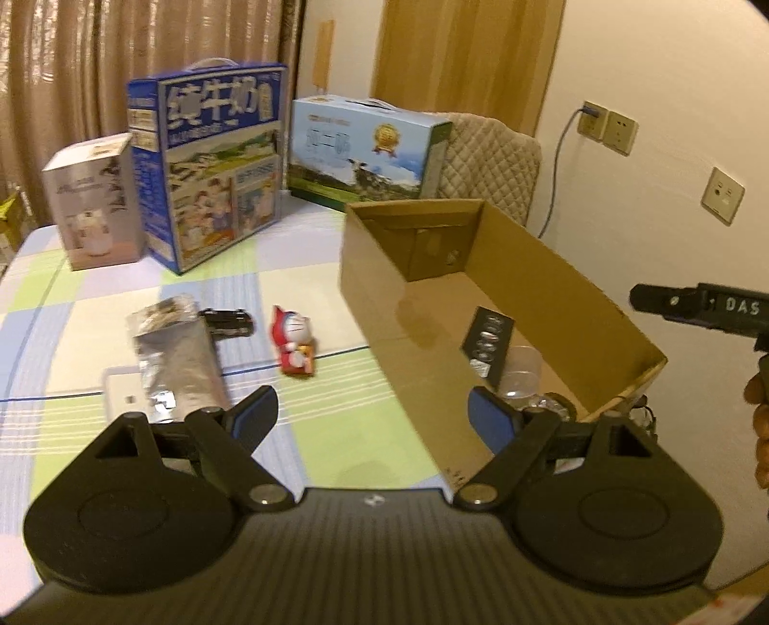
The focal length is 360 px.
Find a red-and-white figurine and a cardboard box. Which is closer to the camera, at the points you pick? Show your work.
Red-and-white figurine: at (292, 335), depth ≈ 36.5 cm
Cardboard box: at (420, 265), depth ≈ 51.1 cm
Compare the depths: 36.5 < 51.1
Closer to the camera: red-and-white figurine
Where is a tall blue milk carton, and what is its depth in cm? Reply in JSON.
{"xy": [206, 131], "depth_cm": 39.2}
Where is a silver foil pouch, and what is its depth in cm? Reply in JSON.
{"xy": [174, 348], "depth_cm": 30.7}
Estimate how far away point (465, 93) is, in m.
0.724
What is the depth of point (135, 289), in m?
0.431
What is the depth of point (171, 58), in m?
1.000
